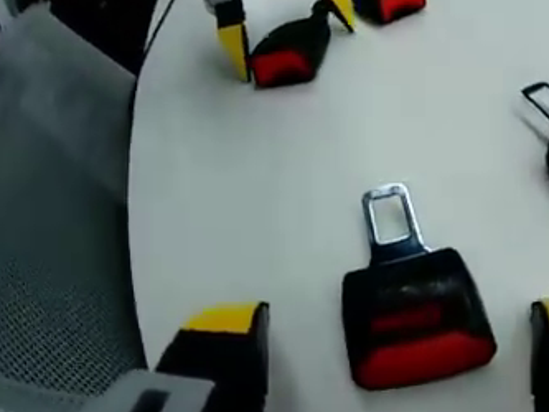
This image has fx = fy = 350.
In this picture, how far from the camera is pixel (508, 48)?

0.186 metres.

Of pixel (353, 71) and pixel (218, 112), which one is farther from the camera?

Pixel (218, 112) is deeper.

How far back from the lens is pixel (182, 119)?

0.297 metres from the camera.

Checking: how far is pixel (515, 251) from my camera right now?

The camera is 0.121 metres from pixel (515, 251).

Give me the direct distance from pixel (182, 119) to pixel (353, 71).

About 0.155 metres, straight-line.

